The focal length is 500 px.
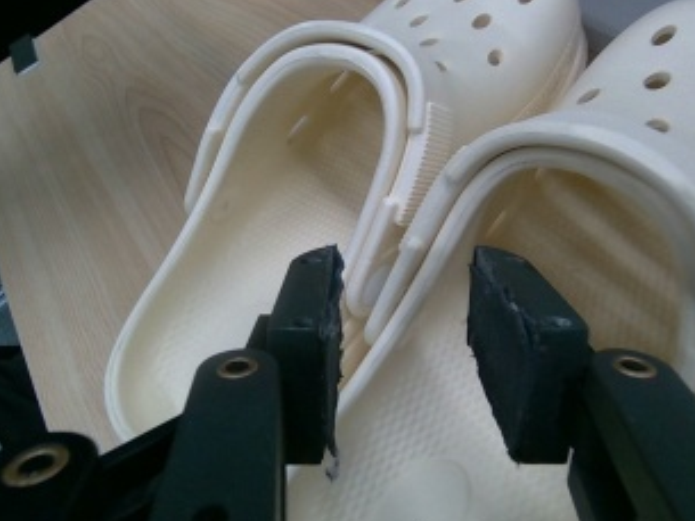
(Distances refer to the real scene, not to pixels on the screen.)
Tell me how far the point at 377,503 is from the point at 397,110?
0.435 ft

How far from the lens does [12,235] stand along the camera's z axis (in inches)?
12.39

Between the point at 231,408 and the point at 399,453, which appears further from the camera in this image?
the point at 399,453

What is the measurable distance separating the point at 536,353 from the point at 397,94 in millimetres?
113

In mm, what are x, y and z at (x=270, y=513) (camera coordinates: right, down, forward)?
(-7, 24, 48)

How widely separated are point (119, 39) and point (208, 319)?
280 mm

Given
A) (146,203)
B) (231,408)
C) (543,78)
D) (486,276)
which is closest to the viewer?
(231,408)

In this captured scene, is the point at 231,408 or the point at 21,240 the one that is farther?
the point at 21,240

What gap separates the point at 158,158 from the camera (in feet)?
1.01

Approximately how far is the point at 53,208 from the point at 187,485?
1.041ft

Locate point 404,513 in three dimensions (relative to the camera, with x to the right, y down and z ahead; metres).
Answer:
(0.020, 0.086, 0.168)

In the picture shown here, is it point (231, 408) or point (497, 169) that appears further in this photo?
point (497, 169)

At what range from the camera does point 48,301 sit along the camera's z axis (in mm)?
279

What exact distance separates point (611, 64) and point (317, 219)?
136mm

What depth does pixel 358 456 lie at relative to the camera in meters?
0.17

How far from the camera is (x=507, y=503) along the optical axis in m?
0.16

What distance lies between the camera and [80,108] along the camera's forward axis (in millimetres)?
359

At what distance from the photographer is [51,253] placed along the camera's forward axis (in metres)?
0.30

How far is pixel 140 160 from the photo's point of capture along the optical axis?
1.024 ft

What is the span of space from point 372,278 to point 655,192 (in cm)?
8.0

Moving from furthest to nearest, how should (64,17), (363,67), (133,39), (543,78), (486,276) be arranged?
(64,17) → (133,39) → (543,78) → (363,67) → (486,276)

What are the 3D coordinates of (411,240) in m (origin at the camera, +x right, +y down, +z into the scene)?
(0.019, -0.006, 0.144)

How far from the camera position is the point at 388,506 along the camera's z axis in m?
0.17
